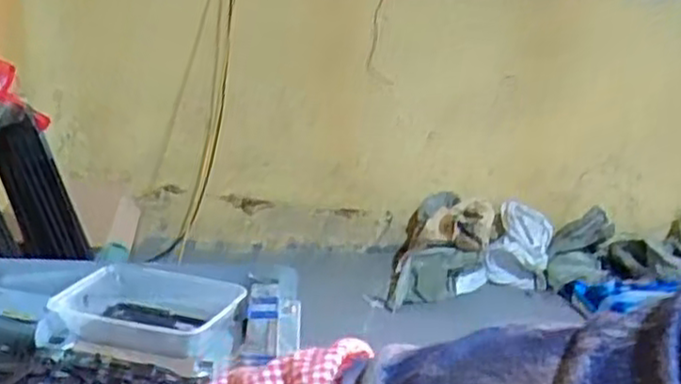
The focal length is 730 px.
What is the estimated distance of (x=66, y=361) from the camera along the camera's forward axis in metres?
0.628

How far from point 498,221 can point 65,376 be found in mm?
2354

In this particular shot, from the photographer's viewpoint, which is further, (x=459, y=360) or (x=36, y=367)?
(x=36, y=367)

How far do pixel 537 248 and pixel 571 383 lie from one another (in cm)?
270.7

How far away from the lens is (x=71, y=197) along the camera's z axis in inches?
69.56

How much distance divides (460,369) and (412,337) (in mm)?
2372

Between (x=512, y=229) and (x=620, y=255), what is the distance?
407 millimetres

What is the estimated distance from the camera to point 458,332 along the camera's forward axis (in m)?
2.721

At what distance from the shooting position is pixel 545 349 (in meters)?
0.271

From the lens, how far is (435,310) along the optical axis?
8.700 ft

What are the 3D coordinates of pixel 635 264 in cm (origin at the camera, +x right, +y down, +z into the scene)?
(107.4, 26.2, 264.0)

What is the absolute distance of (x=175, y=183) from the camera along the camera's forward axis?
2.873m

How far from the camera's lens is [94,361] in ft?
2.045

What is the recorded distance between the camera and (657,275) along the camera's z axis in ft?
8.756

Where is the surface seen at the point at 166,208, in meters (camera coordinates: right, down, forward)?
(-0.673, 0.064, 2.813)

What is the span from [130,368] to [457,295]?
218.3cm

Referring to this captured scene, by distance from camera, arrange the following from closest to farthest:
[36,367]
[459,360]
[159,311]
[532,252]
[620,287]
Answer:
[459,360]
[36,367]
[159,311]
[620,287]
[532,252]

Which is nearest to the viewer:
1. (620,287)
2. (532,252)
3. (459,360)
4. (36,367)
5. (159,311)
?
(459,360)

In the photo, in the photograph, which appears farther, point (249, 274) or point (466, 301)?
point (466, 301)

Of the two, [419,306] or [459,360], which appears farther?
[419,306]

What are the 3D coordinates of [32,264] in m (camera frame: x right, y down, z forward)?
(-0.321, 0.076, 0.755)

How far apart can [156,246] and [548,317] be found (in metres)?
1.445

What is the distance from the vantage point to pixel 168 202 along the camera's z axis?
2851mm
